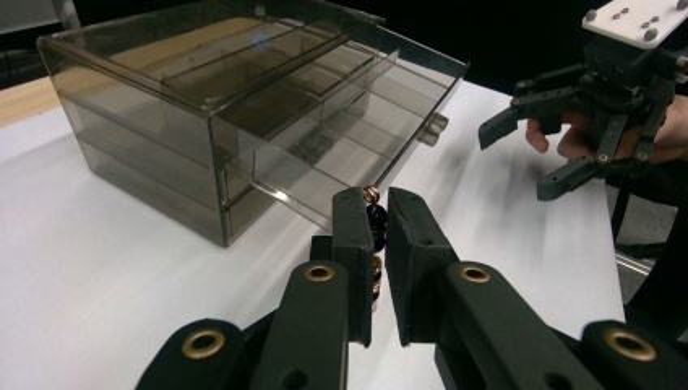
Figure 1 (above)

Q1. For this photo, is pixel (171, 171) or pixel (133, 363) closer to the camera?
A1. pixel (133, 363)

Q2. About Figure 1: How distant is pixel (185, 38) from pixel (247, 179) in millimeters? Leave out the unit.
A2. 175

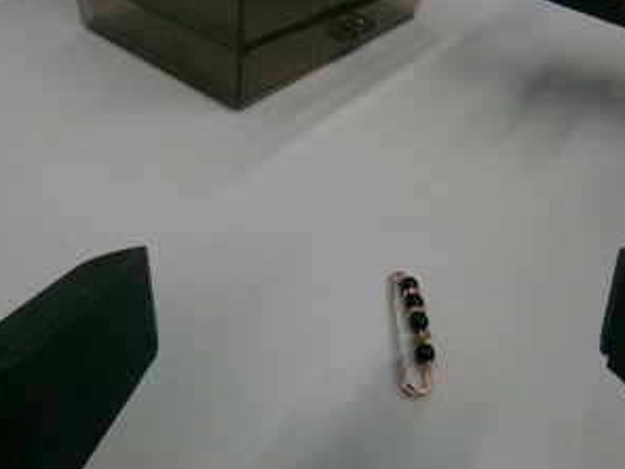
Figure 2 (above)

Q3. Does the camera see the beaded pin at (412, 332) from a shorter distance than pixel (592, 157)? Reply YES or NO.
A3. YES

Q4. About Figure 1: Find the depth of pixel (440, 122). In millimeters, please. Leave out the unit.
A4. 249

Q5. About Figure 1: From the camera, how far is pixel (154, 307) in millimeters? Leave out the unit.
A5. 205

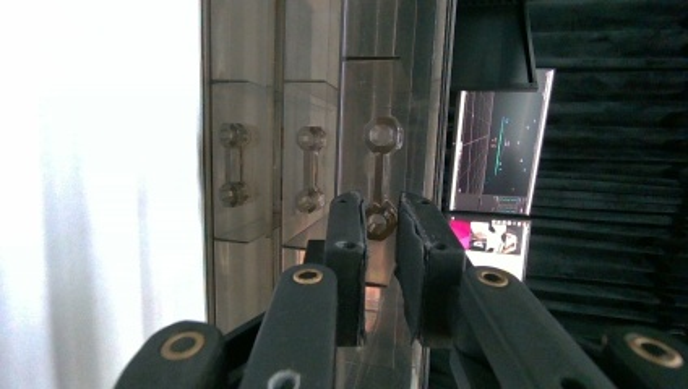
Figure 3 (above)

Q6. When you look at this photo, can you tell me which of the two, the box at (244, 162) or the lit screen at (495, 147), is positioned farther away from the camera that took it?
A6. lit screen

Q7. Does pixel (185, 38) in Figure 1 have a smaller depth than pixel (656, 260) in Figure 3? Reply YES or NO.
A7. YES

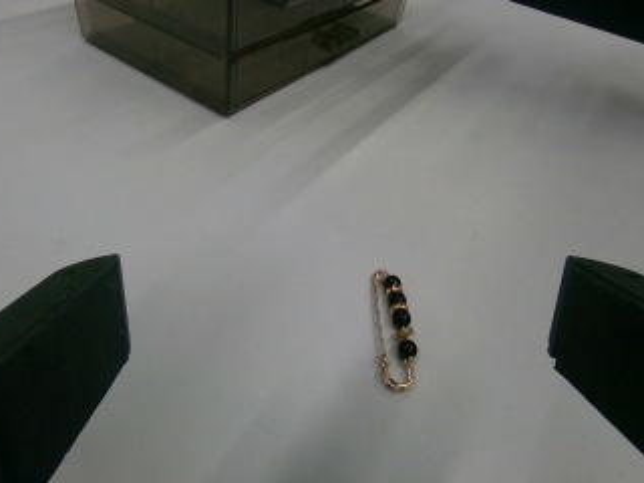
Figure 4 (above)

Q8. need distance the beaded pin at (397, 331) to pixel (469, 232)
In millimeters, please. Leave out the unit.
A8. 80

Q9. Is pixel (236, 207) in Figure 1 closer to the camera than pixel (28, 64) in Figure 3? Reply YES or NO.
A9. NO

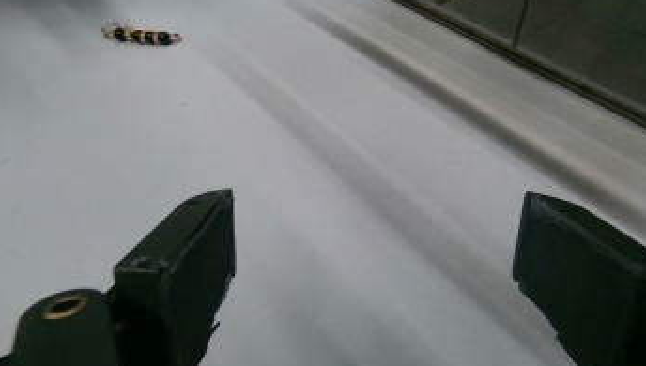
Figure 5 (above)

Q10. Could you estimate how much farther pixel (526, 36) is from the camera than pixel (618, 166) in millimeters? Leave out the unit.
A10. 36

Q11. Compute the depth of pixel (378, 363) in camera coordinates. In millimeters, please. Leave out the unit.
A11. 130

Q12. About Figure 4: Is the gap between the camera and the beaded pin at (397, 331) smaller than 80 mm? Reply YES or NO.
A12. NO

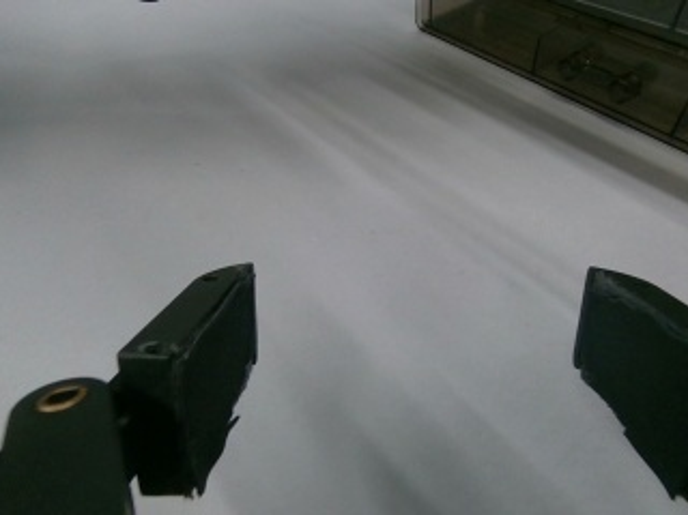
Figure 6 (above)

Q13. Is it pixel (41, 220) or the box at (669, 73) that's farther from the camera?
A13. pixel (41, 220)

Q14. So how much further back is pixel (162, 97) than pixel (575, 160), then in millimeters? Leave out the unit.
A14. 70

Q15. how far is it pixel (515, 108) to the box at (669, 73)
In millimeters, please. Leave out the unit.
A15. 62

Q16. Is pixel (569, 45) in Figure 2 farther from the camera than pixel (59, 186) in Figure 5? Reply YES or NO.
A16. YES

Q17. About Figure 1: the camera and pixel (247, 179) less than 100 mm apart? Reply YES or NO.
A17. NO

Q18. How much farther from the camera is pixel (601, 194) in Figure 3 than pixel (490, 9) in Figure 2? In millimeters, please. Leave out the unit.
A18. 1211

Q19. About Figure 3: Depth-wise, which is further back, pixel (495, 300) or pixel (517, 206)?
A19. pixel (517, 206)

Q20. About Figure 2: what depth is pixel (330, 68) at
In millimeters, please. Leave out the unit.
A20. 314

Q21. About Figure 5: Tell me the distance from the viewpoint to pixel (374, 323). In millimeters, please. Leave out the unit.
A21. 138

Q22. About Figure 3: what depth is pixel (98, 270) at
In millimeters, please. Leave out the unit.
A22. 112

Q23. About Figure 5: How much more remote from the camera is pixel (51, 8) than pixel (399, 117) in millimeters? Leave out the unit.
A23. 101

